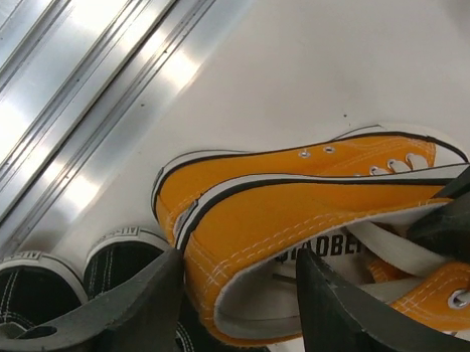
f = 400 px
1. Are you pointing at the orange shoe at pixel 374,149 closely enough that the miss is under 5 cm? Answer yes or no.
no
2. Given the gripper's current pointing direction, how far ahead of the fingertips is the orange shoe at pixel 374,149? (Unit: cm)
12.6 cm
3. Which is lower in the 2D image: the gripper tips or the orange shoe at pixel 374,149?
the gripper tips
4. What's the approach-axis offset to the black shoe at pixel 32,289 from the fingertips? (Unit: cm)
3.2 cm
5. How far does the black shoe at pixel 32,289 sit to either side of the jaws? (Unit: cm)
12.7 cm to the left
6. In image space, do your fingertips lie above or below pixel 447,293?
above
